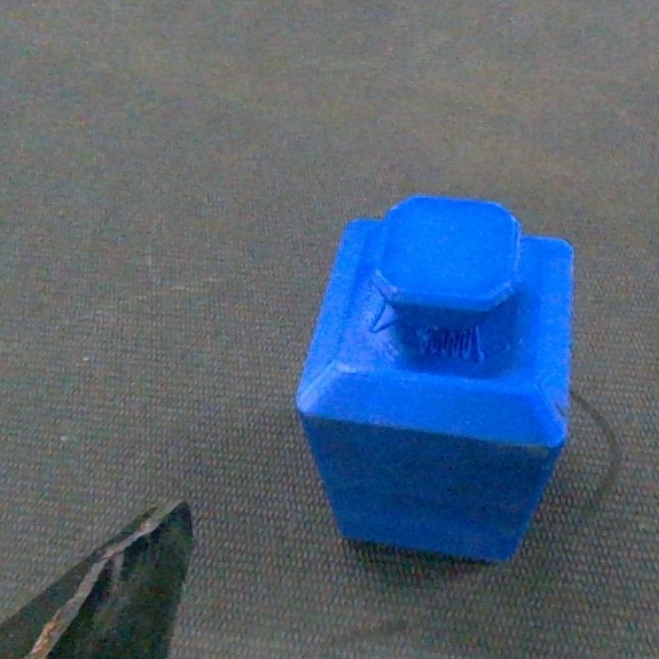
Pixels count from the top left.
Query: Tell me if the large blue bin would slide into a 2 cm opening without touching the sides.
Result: No.
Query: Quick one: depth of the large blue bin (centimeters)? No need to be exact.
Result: 11 cm.
